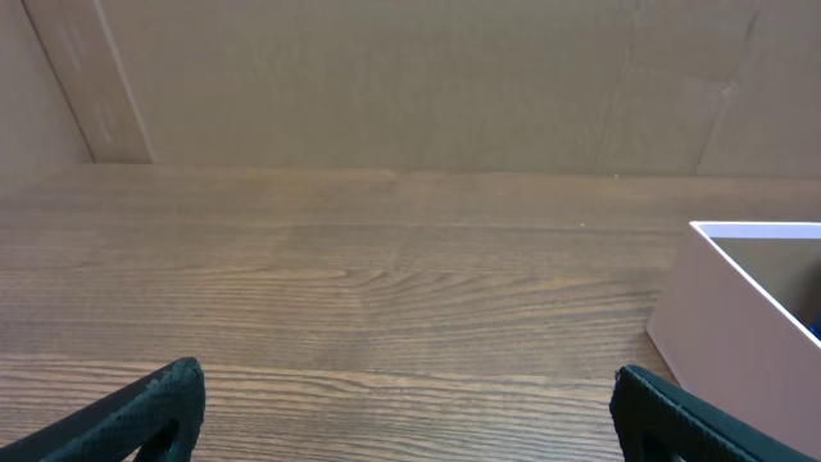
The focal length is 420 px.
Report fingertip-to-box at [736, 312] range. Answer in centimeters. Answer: about 23.8 centimeters
